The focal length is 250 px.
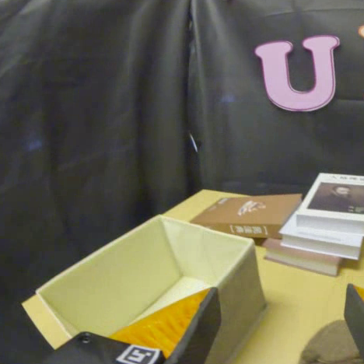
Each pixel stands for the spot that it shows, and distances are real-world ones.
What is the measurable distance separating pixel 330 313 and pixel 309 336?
62mm

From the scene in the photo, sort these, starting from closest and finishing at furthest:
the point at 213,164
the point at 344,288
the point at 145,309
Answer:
1. the point at 344,288
2. the point at 145,309
3. the point at 213,164

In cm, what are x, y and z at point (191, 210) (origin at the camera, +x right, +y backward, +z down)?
(3.1, -85.5, 10.7)

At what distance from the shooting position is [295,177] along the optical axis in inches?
35.60

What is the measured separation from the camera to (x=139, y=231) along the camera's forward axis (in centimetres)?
41.5

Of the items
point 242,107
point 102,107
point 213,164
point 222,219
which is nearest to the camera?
point 222,219

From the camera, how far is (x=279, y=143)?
91.4cm

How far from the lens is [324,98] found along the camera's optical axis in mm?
737

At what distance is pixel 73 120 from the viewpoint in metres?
0.792

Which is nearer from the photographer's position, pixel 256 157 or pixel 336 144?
pixel 336 144

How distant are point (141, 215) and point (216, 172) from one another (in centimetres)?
39.8

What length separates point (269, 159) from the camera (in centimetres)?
96.1

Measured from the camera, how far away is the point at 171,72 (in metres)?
1.007

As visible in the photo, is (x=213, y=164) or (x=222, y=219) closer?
(x=222, y=219)

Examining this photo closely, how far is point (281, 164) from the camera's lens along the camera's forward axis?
36.67 inches

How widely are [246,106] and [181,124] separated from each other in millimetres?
292

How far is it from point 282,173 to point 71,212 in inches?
31.86

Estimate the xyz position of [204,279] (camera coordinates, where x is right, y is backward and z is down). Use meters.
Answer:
(0.031, -0.441, 0.204)

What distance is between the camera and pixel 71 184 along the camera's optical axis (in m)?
0.821

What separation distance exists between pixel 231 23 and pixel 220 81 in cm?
31.5

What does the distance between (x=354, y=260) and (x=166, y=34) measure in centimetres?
116.8

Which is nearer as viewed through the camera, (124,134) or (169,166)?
(124,134)

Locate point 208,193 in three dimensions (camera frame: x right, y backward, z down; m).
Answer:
(0.099, -0.976, 0.049)
